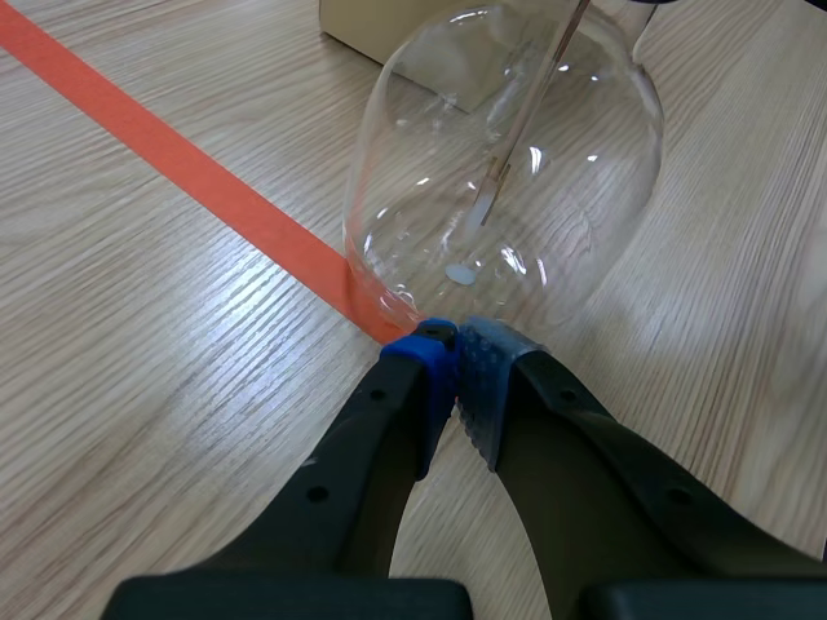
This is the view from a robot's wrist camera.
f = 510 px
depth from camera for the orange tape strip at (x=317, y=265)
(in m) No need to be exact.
0.19 m
